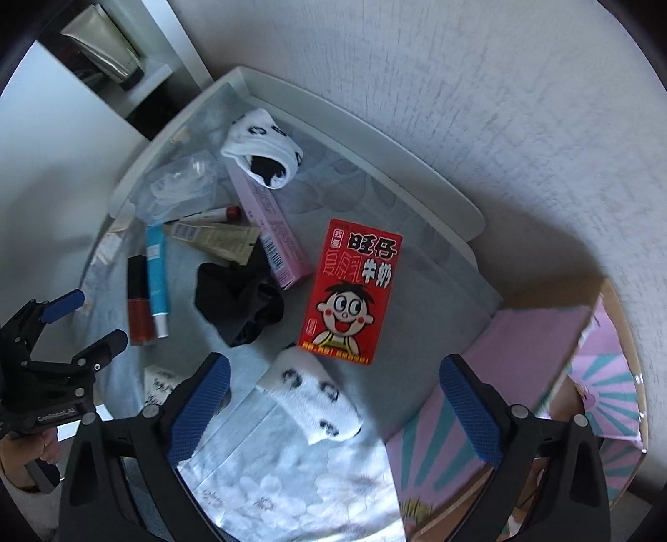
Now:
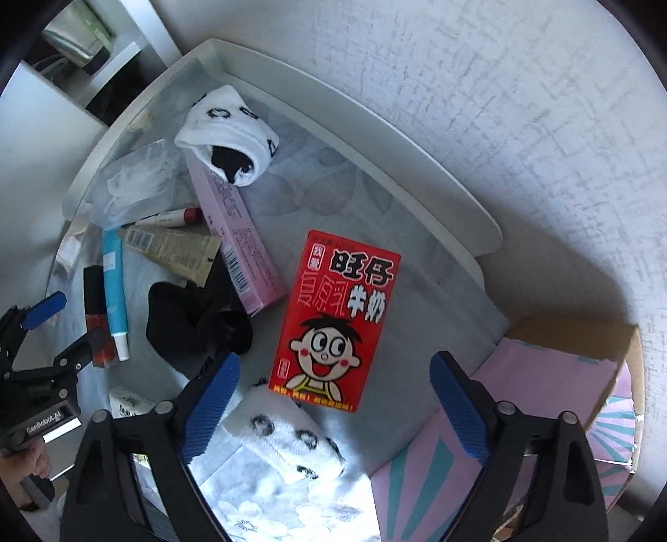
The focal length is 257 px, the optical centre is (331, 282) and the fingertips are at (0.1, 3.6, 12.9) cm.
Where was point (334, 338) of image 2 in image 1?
[352, 300]
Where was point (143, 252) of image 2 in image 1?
[189, 242]
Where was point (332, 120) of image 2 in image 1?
[345, 136]
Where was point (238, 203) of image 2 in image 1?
[272, 202]
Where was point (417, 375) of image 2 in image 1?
[423, 342]
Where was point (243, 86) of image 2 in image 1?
[270, 108]
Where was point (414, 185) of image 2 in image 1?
[412, 186]
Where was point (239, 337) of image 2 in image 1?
[273, 307]
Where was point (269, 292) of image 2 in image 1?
[300, 270]
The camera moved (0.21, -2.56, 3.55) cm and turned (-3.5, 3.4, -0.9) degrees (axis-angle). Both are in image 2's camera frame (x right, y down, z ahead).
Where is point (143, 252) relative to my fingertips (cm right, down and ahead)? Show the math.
Same point in image 1: (189, 242)
Lens distortion: noticeable, but triangulation still works here
Corrected for the turn = (189, 242) rotated by (3.5, -3.4, 0.9) degrees = (167, 222)
Shift in y = 222 - 252 = -30 px
Pixels from centre = 222 - 282 = -60 px
Depth = (focal length · move down - pixels from centre · move ahead) / shift = (257 · (-2.56) - (-60) · 3.55) / (-30) = (-657.92 - (-213)) / (-30) = -444.92 / (-30) = 14.8 cm
Right of the camera ≈ -13.6 cm
Down from the camera ≈ -2.2 cm
Offset = (right, down, depth) - fingertips = (-13.6, -2.2, 14.8) - (0.1, 3.6, 12.9) = (-13.7, -5.8, 1.9) cm
Would closing now pinch that exact spot? no
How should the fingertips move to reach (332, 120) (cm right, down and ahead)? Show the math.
Same point in image 1: (345, 136)
Lens distortion: too large to triangulate
Depth ≈ 14.1 cm
Right of the camera ≈ 0.1 cm
Down from the camera ≈ -10.4 cm
Offset = (right, down, depth) - fingertips = (0.1, -10.4, 14.1) - (0.1, 3.6, 12.9) = (0.0, -14.0, 1.2) cm
Would closing now pinch that exact spot? no
